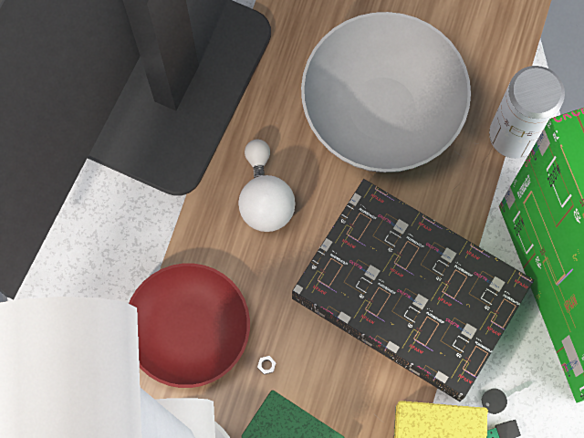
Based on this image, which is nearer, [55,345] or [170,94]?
[55,345]

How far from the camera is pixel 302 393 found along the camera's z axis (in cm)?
127.1

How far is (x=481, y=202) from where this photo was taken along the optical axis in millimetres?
1320

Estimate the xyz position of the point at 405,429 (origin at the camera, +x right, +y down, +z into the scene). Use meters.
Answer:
(0.109, 0.201, 1.230)

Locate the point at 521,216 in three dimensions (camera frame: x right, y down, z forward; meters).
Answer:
(0.222, -0.002, 1.243)

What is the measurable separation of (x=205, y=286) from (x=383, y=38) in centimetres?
31.8

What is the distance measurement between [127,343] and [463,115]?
2.301 ft

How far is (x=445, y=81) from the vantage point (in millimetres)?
1327

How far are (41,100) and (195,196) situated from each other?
33.6cm

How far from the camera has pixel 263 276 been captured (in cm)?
130.1

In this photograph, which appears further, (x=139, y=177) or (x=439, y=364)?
(x=139, y=177)

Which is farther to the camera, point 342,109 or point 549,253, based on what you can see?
point 342,109

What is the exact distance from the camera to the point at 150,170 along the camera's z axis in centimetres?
132.0

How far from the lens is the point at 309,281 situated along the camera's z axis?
125.5 cm

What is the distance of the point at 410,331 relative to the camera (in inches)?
48.92

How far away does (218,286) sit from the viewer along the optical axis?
1284 mm

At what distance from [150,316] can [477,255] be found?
330 millimetres
